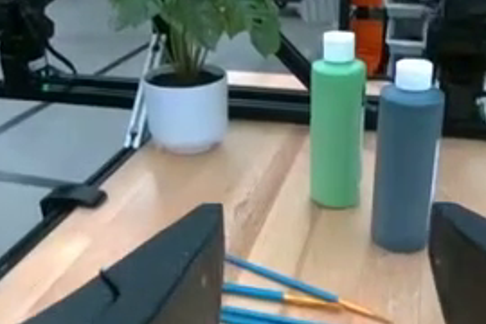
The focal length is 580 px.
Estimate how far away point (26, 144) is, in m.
2.87
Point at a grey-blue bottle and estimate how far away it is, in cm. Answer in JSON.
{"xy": [413, 101], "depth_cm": 44.0}
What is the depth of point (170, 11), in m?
0.60
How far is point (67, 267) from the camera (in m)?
0.48
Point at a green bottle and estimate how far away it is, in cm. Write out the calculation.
Pixel: (341, 71)
Edge pixels: (333, 207), (340, 31)
Apparent span = sqrt((340 - 333)^2 + (207 - 31)^2) = 176 px
Actual span ≈ 16.8 cm
Distance = focal length * actual span / apparent span = 580 * 16.8 / 176 = 55.4 cm
